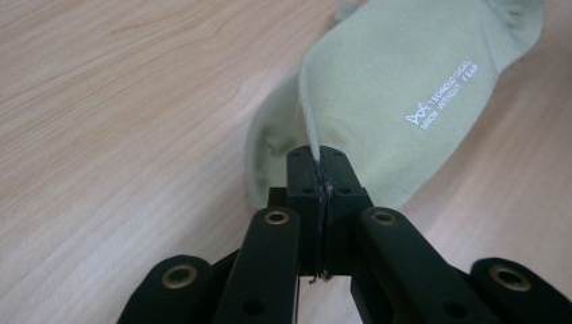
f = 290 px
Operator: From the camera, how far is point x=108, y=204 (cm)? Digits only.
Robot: 15.7
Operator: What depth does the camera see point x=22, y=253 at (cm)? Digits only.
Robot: 14.4
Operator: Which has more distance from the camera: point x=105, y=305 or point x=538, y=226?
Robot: point x=538, y=226
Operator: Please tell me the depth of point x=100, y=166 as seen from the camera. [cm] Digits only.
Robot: 16.5
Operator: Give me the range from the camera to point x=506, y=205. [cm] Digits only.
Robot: 17.9
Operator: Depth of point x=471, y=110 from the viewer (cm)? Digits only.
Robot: 11.8
